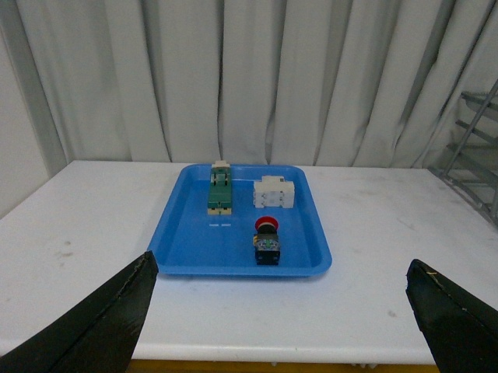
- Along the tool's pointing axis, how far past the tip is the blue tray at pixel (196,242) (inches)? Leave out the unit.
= 12.7
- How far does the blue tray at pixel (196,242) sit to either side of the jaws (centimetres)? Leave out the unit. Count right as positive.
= -9.4
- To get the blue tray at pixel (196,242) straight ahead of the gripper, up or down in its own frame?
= down
